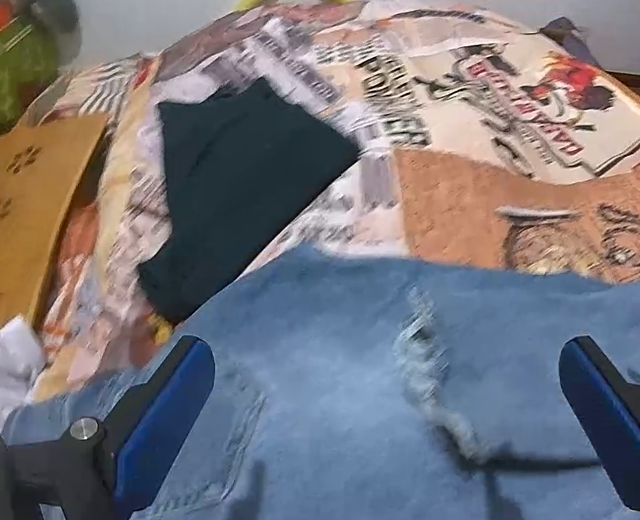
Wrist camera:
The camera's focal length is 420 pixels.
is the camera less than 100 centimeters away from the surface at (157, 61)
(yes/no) yes
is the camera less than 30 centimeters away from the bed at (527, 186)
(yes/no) no
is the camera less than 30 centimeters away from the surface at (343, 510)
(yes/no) yes
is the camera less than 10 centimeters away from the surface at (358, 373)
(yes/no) no
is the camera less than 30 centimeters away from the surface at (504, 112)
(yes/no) no
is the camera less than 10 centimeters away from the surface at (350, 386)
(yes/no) no
